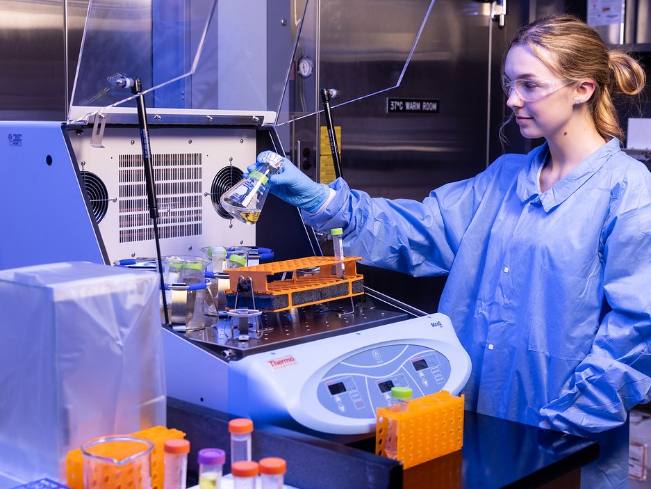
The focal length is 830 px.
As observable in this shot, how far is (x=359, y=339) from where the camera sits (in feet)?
5.19

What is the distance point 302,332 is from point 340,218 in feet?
1.52

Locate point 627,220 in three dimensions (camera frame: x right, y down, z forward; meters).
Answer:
(0.65, -0.05, 1.81)

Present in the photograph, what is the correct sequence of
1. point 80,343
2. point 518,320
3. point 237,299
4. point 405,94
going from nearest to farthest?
point 80,343 → point 237,299 → point 518,320 → point 405,94

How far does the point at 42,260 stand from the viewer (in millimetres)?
1718

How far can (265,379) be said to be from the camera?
4.47 ft

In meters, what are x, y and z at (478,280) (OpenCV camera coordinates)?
(0.38, 0.09, 2.08)

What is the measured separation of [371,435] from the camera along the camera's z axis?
4.68 feet

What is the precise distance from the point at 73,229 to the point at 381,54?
1766 millimetres

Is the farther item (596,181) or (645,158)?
(645,158)

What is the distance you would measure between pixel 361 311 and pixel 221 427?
21.1 inches

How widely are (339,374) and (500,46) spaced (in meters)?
2.67

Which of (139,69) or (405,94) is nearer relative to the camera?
(139,69)

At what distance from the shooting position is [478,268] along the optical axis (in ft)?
6.84

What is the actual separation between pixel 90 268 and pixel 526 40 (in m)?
1.15

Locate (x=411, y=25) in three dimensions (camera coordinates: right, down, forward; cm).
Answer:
(34, -86, 328)

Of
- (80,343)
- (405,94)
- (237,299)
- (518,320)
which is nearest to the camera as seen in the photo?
(80,343)

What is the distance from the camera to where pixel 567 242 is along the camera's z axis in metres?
1.88

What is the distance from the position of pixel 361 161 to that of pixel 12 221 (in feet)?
5.69

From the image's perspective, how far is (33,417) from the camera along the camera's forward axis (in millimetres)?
1236

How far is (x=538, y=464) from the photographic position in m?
1.41

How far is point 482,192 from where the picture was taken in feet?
7.04
